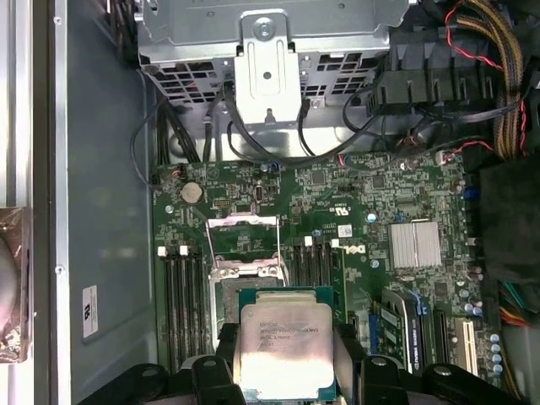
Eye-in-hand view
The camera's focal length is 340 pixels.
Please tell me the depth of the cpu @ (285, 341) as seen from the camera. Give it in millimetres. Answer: 151
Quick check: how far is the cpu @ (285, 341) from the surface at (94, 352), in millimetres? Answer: 140
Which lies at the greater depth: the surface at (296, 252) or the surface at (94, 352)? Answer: surface at (296, 252)
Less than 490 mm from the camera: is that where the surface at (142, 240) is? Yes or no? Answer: yes
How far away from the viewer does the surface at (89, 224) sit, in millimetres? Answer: 213
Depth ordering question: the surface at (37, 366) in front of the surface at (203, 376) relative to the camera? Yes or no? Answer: no
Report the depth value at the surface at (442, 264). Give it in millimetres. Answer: 318
